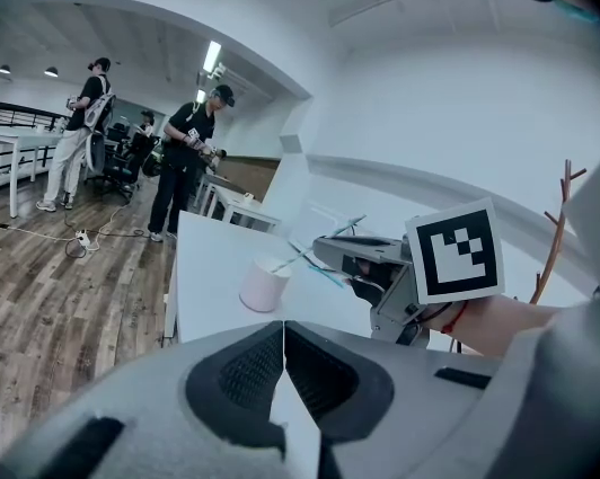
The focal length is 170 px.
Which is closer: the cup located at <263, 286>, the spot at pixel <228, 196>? cup located at <263, 286>
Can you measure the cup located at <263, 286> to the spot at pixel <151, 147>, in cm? 306.8
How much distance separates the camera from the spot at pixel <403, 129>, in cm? 101.4
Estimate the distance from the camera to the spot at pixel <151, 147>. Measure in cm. 184.8
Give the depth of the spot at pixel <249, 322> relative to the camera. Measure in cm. 26.9
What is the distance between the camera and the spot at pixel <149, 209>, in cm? 199.6
